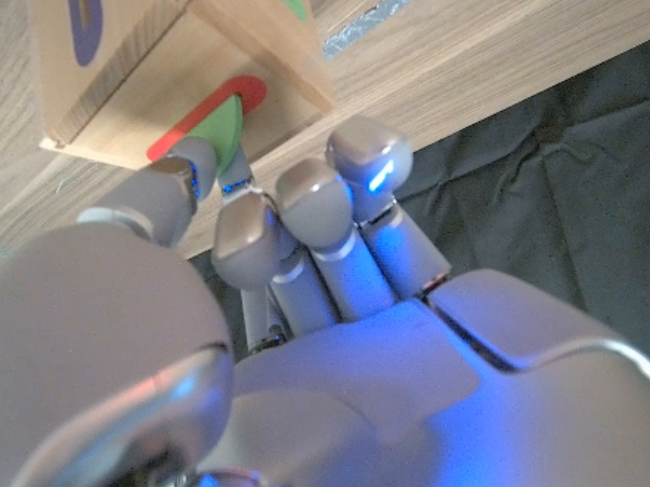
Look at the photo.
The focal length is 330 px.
The depth of the green coin @ (225, 130) is 12.1cm.
The range from the camera to the point at (70, 58) is 10.7cm.
In this photo, of the point at (163, 67) and the point at (517, 197), the one closer to the camera is the point at (163, 67).
The direct distance between the green coin @ (225, 130) and the point at (519, 74) works out to 36.8cm.
The depth at the point at (347, 78) is 28.2cm.
From the lens, the point at (559, 254) is about 41.8cm away.
Taking depth into account, the point at (347, 78) and the point at (559, 254) are 32.7cm apart.
